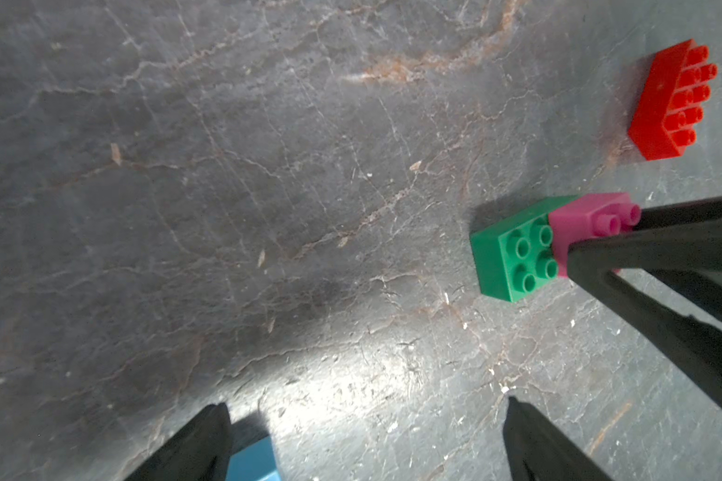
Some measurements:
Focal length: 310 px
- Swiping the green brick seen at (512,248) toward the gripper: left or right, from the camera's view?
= left
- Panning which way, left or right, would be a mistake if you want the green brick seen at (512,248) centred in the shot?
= left
